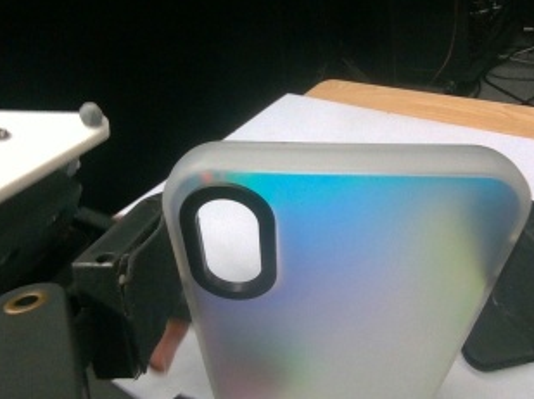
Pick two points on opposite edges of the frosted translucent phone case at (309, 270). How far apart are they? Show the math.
Physical size ~ 6.5 cm
Endpoints: (180, 270), (498, 270)
Size in the image = 498 - 180 = 318 px
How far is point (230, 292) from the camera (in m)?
0.080
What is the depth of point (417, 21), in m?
1.396
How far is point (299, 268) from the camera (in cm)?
7.6
